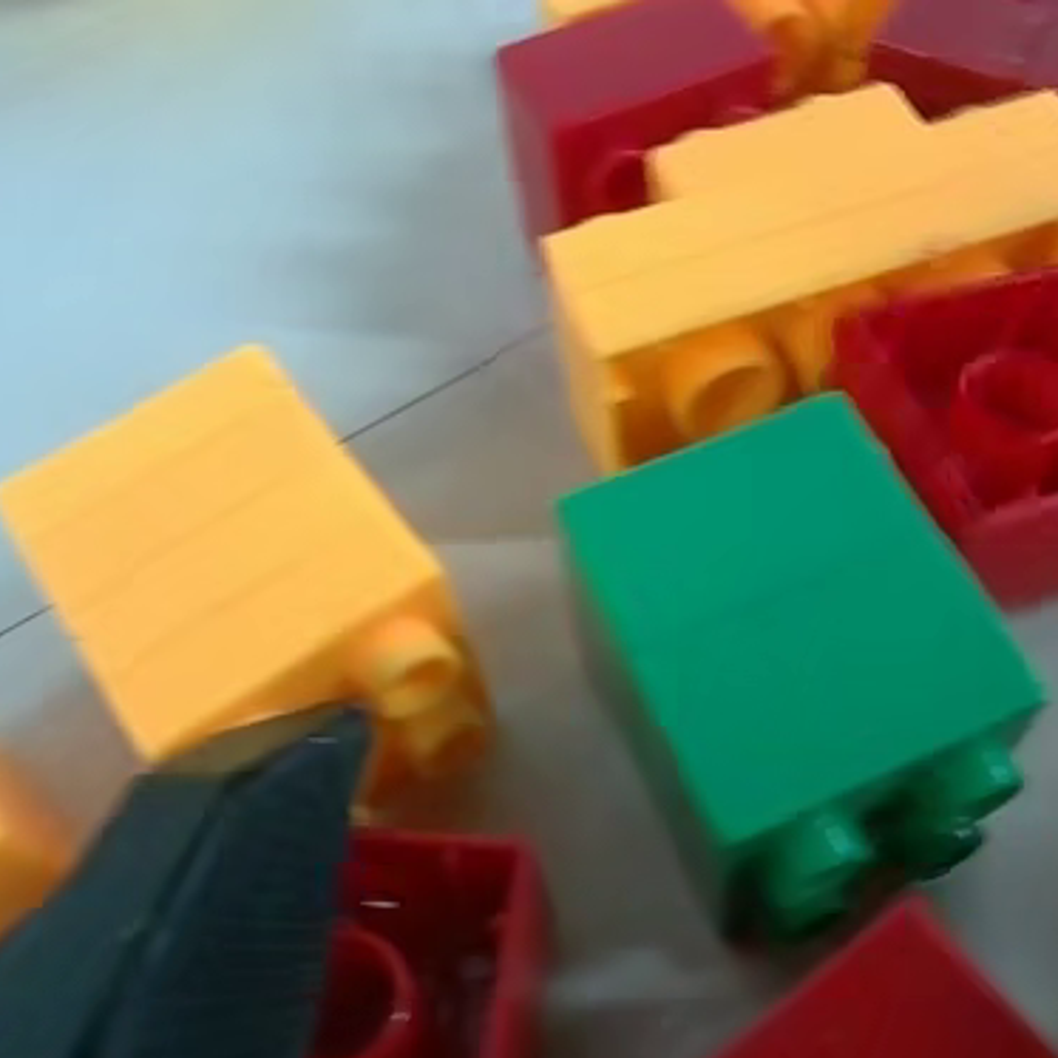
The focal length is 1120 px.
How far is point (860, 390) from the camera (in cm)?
12.0
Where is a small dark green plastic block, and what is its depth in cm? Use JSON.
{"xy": [792, 656], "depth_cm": 9.9}
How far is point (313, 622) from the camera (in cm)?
10.3
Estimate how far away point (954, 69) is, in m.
0.142
